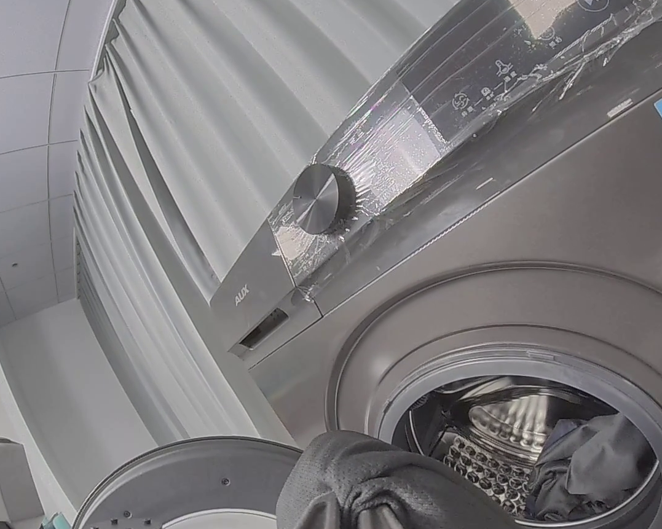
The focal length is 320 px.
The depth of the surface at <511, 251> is 200 mm.
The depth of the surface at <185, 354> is 1525 mm.
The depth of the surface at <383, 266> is 264 mm.
